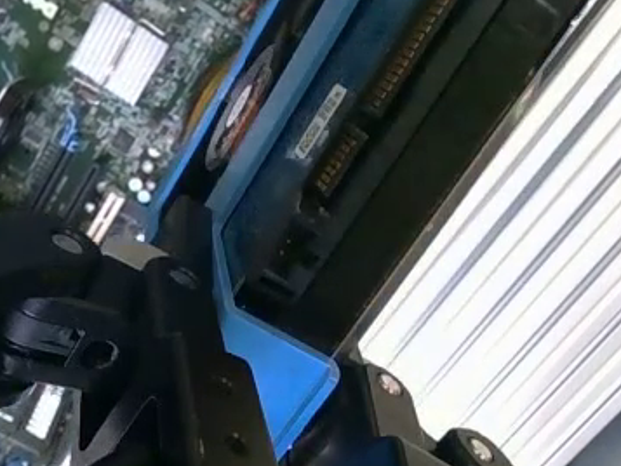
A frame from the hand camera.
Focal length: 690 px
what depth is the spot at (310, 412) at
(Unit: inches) 4.7in
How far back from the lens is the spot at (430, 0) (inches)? 4.7in
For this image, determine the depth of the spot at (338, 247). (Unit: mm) 124mm
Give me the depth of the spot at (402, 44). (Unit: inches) 4.8in
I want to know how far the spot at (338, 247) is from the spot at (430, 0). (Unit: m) 0.044m
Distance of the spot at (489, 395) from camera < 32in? yes
